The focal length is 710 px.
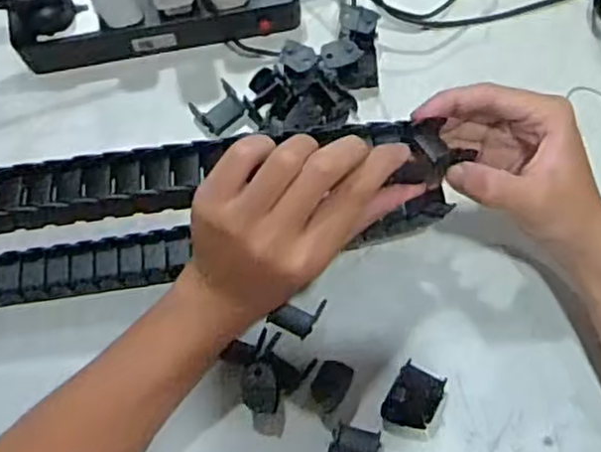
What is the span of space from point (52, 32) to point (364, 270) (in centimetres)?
27.2

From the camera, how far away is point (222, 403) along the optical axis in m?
0.45

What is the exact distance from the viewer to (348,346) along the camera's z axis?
45.9 cm

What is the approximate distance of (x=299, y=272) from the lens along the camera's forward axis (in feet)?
1.12

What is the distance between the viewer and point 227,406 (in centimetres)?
45.1

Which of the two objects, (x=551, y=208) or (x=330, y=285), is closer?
(x=551, y=208)

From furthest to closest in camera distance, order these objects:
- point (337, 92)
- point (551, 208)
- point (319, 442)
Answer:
point (337, 92) → point (319, 442) → point (551, 208)

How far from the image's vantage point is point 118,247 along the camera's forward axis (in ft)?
1.54

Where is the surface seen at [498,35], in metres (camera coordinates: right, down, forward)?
(0.151, -0.145, 0.529)

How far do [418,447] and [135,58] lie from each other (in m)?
0.34

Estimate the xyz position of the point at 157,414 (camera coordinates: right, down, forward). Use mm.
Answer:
(-83, 110, 422)

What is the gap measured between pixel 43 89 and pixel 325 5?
21.7 cm

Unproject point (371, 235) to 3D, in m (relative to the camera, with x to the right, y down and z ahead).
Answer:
(0.044, 0.006, 0.435)

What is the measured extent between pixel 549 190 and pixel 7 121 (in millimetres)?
376

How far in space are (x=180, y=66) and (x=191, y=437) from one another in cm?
26.3

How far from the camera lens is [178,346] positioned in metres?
0.40

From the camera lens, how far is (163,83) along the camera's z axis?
1.723 ft

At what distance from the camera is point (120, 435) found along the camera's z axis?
411 mm

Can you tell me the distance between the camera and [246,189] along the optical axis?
338 mm

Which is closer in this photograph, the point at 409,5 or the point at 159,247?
the point at 159,247

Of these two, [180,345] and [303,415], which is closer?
[180,345]

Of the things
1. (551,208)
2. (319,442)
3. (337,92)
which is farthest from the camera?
(337,92)
